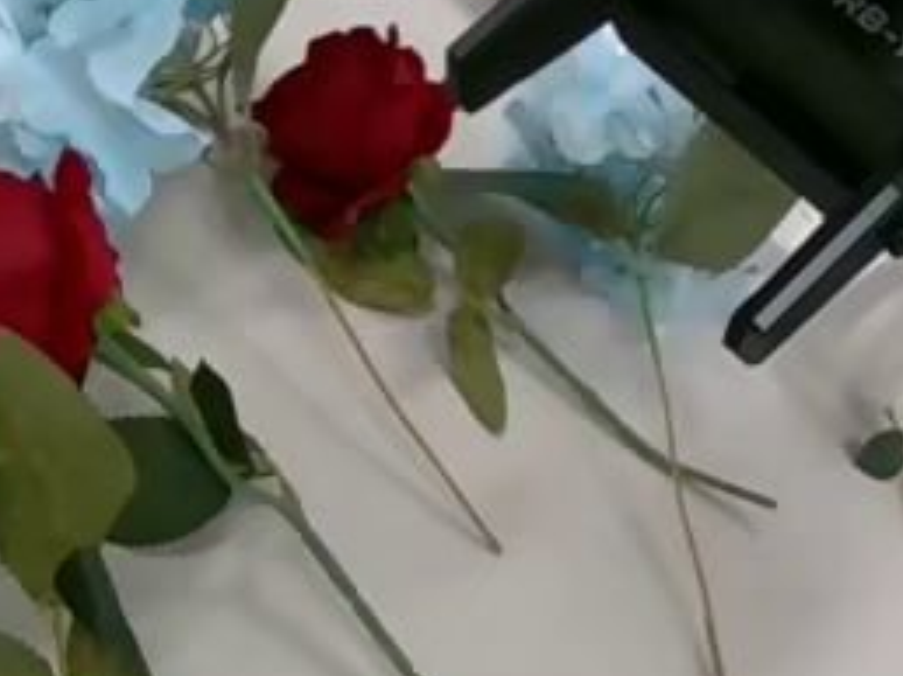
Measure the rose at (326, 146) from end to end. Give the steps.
Real span ≈ 8.1 cm
Edge pixels: (277, 197), (415, 58)
Apparent span = √((415 - 277)² + (197 - 58)²) = 196 px
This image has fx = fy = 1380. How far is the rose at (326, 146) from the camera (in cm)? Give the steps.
Depth = focal length · real span / apparent span = 1380 · 8.1 / 196 = 57.0 cm
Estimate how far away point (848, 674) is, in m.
0.67
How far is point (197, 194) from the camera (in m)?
0.56
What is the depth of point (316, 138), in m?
0.55
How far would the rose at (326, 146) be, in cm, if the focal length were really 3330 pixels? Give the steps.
Depth = focal length · real span / apparent span = 3330 · 8.1 / 196 = 137.6 cm
